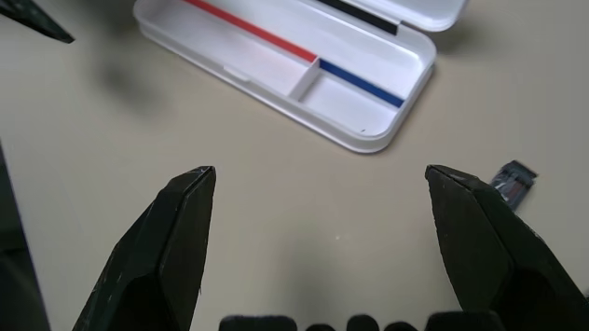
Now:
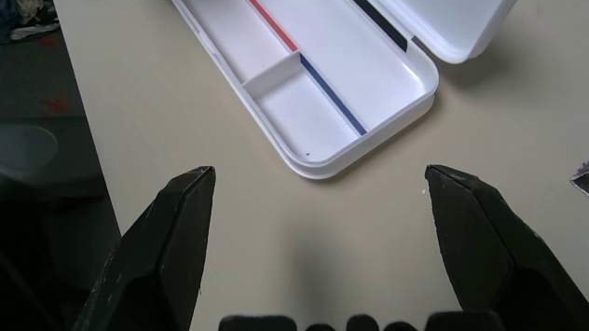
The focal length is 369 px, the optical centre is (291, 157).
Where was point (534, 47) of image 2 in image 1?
[404, 127]
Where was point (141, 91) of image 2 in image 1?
[48, 166]
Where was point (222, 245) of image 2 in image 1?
hidden
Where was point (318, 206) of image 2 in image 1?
[213, 278]
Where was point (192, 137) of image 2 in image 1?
[97, 212]
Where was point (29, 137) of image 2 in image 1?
out of view
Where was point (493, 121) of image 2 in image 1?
[369, 195]
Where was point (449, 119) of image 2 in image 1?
[332, 193]
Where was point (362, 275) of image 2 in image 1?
out of view
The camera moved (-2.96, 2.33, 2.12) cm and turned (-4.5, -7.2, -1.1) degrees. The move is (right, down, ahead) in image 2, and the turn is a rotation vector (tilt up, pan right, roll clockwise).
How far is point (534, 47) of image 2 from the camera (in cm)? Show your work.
Same point in image 1: (404, 127)
Lens distortion: small
Without the rotation = (404, 127) rotated by (4.5, 7.2, 1.1) degrees = (459, 98)
Shift in x = 459 − 534 = -75 px
Pixels from centre = 459 − 291 = 168 px
Depth = (focal length × move right − pixels from centre × move ahead) ÷ shift = (369 × (-2.96) − 168 × 2.12) ÷ (-75) = (-1092.24 − 356.16) ÷ (-75) = -1448.4 ÷ (-75) = 19.3 cm
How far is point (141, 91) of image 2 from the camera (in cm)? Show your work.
Same point in image 1: (48, 166)
Lens distortion: small
Without the rotation = (48, 166) rotated by (4.5, 7.2, 1.1) degrees = (110, 133)
Shift in y = 133 − 91 = 42 px
Pixels from centre = 133 − 157 = -24 px
Depth = (focal length × move down − pixels from centre × move ahead) ÷ shift = (369 × 2.33 − (-24) × 2.12) ÷ 42 = (859.77 − (-50.88)) ÷ 42 = 910.65 ÷ 42 = 21.7 cm
